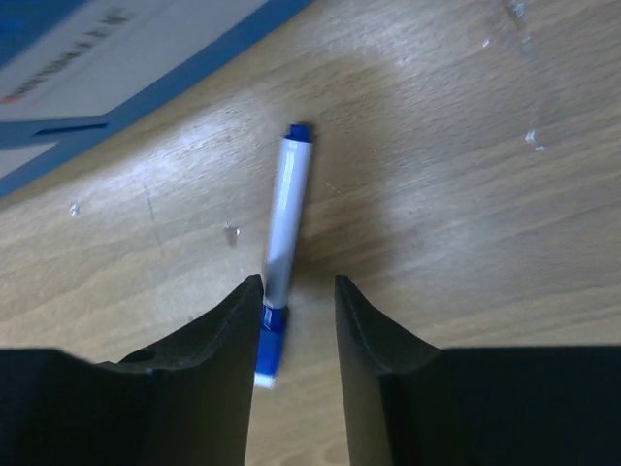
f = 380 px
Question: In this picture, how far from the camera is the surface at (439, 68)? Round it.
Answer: 13 cm

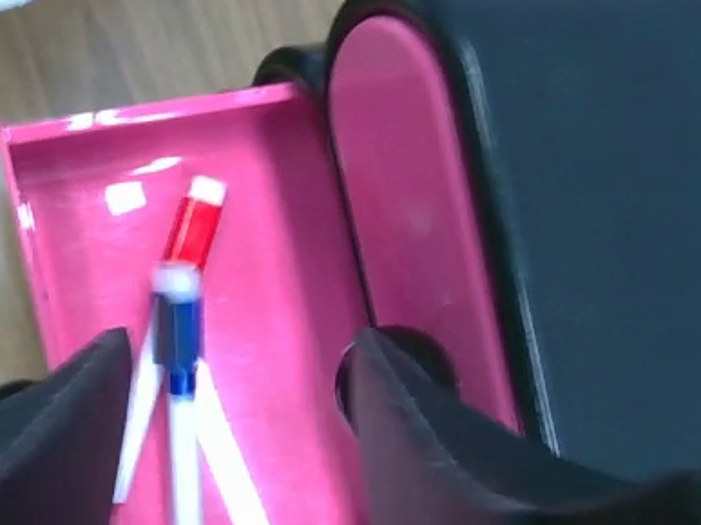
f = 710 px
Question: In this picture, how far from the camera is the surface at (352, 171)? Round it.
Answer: 19 cm

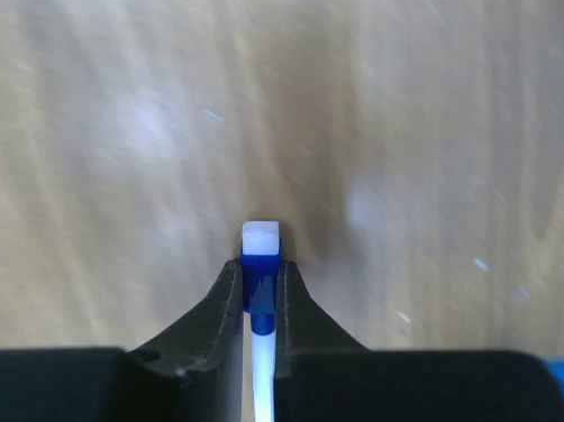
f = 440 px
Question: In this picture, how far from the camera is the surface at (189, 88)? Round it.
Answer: 13 cm

